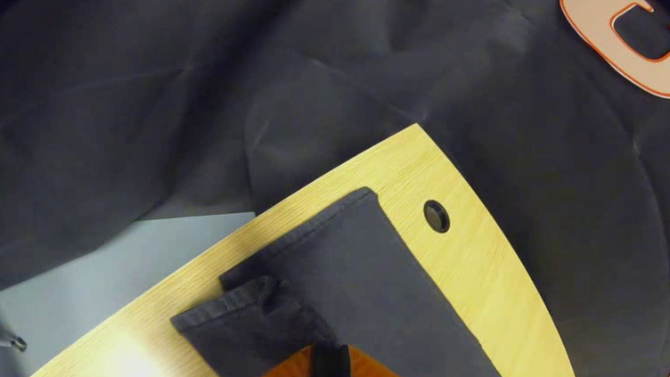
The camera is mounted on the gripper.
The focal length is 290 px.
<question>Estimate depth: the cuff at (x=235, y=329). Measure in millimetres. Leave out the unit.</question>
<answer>197</answer>
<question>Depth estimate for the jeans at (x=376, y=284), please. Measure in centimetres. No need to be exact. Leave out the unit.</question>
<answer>31</answer>
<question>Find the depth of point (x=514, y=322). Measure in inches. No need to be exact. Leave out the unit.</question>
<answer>16</answer>
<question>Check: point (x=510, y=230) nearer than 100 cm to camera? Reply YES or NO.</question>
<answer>YES.</answer>
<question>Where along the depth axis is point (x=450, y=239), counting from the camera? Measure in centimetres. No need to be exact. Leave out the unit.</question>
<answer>42</answer>
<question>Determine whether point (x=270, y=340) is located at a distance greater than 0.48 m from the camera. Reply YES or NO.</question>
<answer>NO.</answer>
